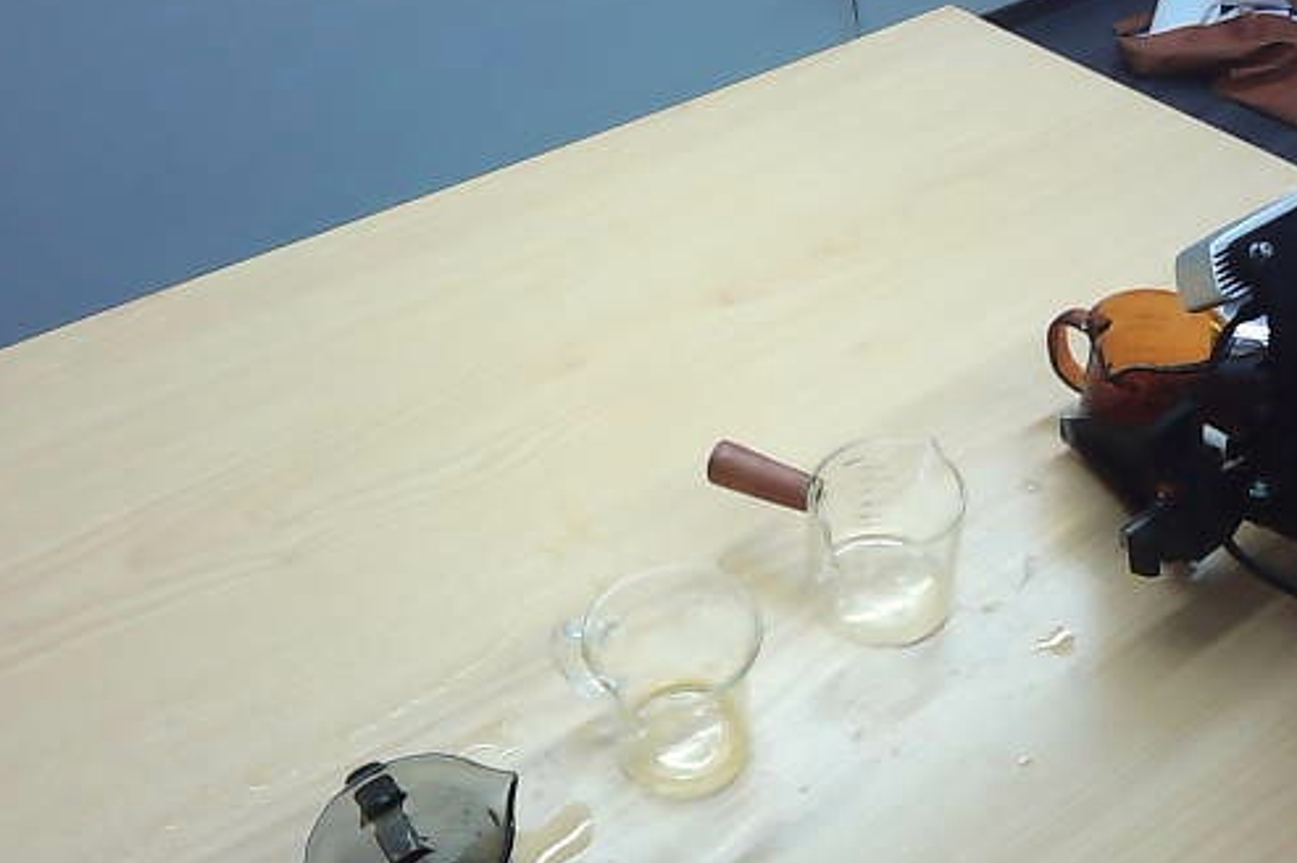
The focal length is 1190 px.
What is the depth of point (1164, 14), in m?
2.549
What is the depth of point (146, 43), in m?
1.609
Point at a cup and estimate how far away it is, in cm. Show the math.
Position in the image: (666, 643)
Edge pixels: (616, 718), (761, 628)
Size in the image = √((761 − 616)² + (718 − 628)²) = 171 px
Physical size ≈ 6.8 cm
Depth = focal length × physical size / size in the image = 1190 × 6.8 / 171 = 47.3 cm
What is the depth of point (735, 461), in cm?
48.0
